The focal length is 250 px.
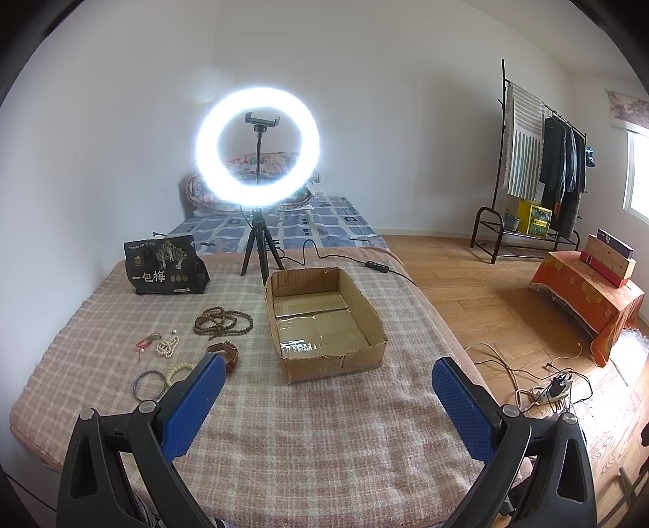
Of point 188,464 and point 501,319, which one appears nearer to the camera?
point 188,464

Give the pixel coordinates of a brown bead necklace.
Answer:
[222,320]

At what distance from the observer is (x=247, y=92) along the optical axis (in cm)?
37.0

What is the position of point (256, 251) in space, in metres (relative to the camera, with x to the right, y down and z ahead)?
(-0.245, -0.106, 0.846)

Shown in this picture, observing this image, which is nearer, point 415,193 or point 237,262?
point 237,262

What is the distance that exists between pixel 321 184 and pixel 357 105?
2.211 ft

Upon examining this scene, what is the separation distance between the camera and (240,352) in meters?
0.414

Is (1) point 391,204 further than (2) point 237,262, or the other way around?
(1) point 391,204

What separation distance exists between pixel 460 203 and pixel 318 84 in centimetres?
153.2

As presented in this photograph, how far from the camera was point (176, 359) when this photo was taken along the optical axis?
1.247 feet

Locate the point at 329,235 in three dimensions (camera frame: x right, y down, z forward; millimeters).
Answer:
(14, -185, 988)

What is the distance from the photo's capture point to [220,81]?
1221 mm

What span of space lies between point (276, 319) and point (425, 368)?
0.985 feet

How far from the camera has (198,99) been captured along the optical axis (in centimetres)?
114.4

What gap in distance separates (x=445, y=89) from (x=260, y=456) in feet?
7.685

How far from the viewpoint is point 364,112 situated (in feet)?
4.914

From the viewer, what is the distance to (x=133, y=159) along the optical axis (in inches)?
26.81

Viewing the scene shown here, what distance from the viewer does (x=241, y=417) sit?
301 millimetres

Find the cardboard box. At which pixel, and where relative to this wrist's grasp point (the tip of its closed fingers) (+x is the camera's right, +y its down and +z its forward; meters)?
[325, 320], offset (-0.004, 0.041, 0.366)
